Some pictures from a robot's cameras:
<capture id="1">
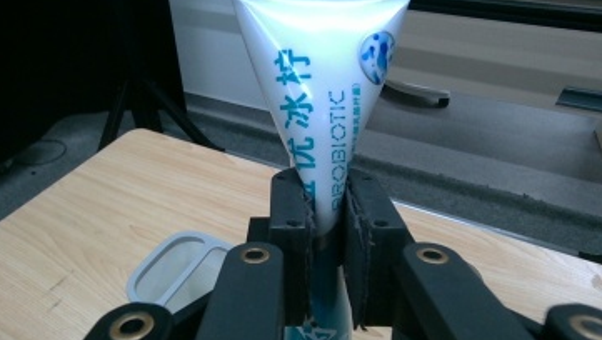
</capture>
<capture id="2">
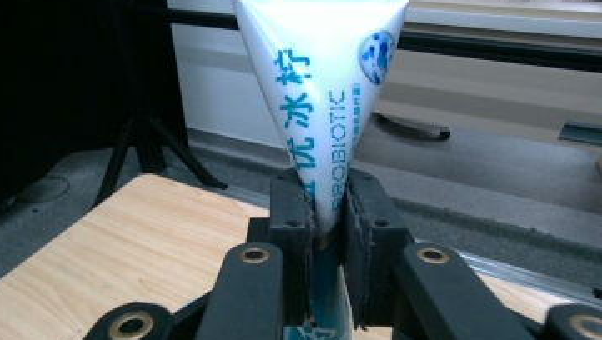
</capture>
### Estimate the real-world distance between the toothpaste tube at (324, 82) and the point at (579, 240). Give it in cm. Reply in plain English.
That's roughly 161.3 cm.

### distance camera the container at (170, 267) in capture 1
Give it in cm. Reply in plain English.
30.5 cm.

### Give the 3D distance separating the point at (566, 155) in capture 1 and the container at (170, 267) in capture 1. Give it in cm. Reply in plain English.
They're about 179.3 cm apart.

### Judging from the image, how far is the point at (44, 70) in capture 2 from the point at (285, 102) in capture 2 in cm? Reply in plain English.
My estimate is 154.8 cm.

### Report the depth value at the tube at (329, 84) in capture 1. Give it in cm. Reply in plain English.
The tube at (329, 84) in capture 1 sits about 8.0 cm away.

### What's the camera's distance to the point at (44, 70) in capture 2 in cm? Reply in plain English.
Close to 127.6 cm.

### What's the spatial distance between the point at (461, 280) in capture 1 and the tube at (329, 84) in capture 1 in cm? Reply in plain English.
4.7 cm or so.

